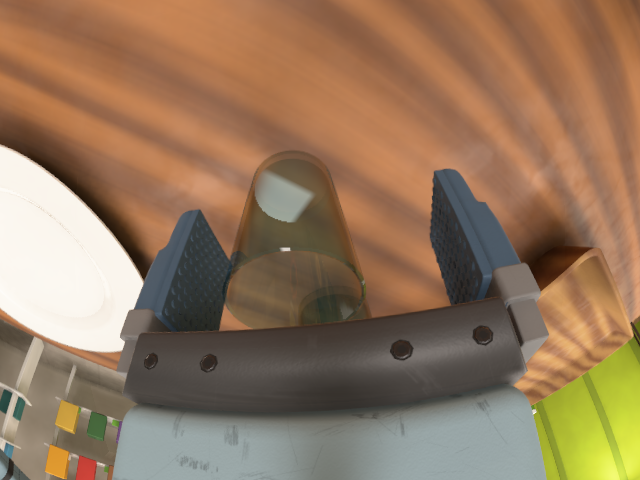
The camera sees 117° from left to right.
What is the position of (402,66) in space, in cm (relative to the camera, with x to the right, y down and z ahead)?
(4.5, -9.4, 14.8)

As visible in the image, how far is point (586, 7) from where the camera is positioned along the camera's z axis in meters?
0.109

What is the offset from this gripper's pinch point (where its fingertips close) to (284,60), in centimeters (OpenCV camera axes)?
(-1.8, -8.6, 1.2)

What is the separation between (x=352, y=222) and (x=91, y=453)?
3.359 metres

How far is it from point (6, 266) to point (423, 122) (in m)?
0.410

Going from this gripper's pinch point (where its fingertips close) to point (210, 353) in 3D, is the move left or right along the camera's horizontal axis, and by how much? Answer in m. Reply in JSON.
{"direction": "left", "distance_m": 0.026}

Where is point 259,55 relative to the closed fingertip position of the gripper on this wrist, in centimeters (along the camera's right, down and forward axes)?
(-3.1, -8.8, 0.8)

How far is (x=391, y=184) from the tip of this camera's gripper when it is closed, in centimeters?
8.8

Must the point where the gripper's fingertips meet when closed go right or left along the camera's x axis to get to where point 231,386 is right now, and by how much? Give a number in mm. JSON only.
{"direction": "left", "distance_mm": 19}

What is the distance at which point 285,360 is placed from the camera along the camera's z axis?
0.063 meters

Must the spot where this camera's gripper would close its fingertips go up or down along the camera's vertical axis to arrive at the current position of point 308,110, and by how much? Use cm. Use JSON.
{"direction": "up", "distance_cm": 6.5}

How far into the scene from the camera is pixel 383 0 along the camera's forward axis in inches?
4.85

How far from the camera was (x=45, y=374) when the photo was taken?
2040 mm

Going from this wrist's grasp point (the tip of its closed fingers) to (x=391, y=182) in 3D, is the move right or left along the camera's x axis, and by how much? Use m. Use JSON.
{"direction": "right", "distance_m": 0.047}

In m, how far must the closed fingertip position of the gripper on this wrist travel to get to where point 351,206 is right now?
0.083

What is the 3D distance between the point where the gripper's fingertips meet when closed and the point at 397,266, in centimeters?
14.2

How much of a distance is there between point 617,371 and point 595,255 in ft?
11.412

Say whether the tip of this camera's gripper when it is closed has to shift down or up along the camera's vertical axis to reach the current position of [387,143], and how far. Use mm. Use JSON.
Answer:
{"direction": "up", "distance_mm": 51}

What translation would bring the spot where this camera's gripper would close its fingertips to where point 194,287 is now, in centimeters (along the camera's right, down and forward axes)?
(-4.8, 2.5, -2.0)

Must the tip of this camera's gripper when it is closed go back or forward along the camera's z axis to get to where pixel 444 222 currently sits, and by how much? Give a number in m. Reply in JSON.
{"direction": "back", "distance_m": 0.023}
